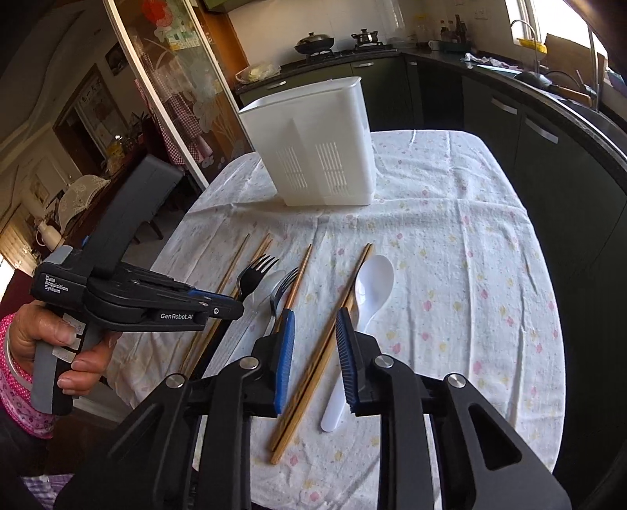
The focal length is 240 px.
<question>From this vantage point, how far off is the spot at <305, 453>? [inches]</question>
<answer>5.8</answer>
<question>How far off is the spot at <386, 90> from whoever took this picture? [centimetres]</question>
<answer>139.7</answer>
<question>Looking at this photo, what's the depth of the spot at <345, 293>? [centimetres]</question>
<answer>23.4</answer>
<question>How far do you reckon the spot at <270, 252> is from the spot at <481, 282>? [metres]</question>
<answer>0.245</answer>
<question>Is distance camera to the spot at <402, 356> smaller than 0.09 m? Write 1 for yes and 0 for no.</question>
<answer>0</answer>
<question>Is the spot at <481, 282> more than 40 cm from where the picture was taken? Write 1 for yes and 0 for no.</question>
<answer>0</answer>
